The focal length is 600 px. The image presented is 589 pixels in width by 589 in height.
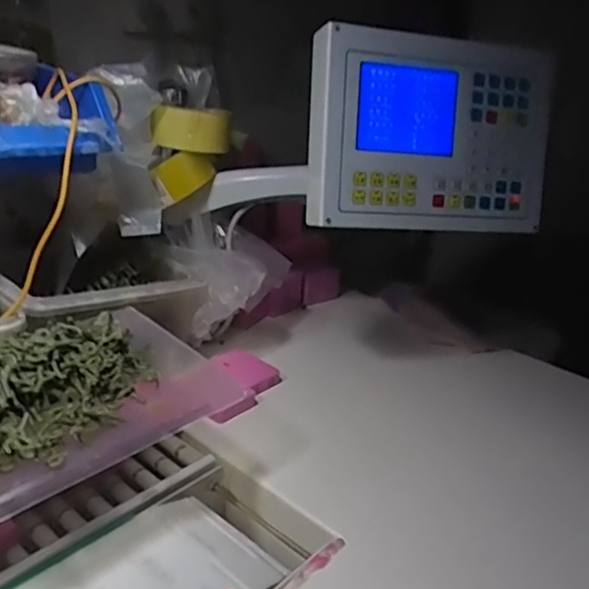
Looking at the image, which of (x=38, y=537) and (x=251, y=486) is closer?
(x=38, y=537)

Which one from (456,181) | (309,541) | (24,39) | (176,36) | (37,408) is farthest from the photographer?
(176,36)

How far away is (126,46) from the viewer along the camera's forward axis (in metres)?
0.97

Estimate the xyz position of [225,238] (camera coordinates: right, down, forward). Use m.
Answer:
(-0.082, -0.067, 0.719)

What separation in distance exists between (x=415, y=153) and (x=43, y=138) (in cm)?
33.0

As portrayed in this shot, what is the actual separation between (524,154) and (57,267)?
19.28 inches

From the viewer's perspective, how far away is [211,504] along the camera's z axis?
20.93 inches

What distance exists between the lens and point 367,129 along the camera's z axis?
55.7cm

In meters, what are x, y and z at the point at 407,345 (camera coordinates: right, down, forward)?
(0.155, 0.069, 0.825)

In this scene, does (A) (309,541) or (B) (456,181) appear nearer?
(A) (309,541)

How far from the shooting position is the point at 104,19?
3.136 feet

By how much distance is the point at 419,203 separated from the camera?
58.8 centimetres

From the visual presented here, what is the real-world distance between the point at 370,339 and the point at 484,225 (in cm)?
25.0

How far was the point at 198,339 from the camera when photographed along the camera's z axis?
26.93 inches

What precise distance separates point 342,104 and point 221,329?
321mm

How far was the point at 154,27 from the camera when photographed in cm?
97.1

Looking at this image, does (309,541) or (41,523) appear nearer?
(41,523)

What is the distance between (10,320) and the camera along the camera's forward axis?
506mm

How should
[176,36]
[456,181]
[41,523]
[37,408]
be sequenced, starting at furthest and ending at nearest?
[176,36], [456,181], [41,523], [37,408]

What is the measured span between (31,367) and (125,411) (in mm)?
71

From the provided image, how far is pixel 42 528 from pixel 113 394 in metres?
0.12

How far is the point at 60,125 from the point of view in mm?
508

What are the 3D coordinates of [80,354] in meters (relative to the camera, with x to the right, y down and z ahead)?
(-0.157, 0.044, 0.443)
